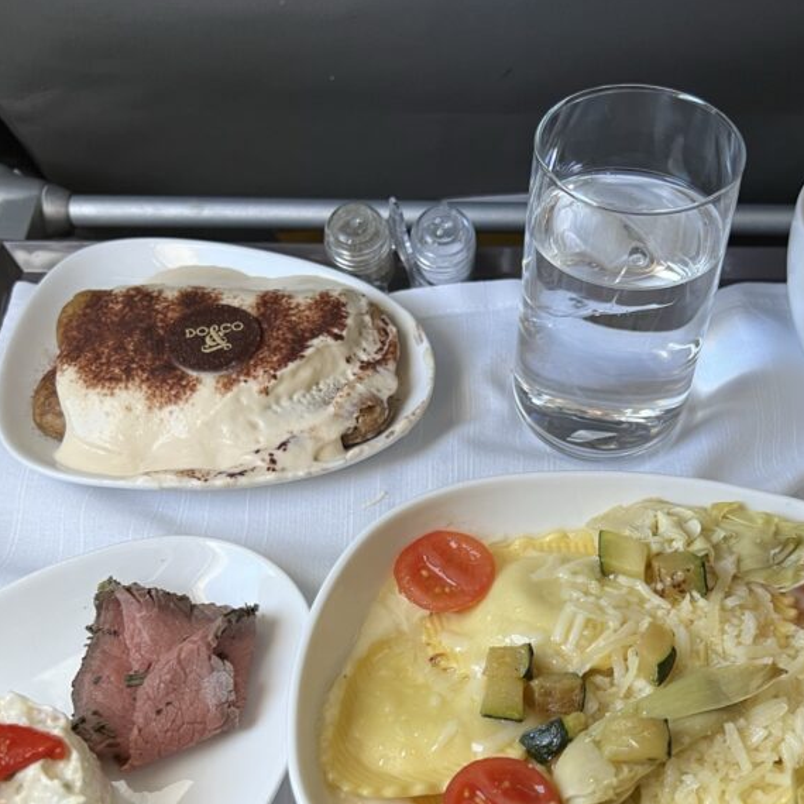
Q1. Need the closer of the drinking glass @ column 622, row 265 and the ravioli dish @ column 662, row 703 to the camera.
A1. The ravioli dish is closer.

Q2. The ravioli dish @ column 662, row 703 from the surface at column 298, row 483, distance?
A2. About 14.3 cm apart.

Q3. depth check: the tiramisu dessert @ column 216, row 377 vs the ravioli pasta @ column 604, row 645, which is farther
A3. The tiramisu dessert is farther.

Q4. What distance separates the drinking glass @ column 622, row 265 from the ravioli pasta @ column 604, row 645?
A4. 12.0 cm

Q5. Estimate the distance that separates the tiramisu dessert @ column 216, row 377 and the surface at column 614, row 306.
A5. About 12.4 cm apart.

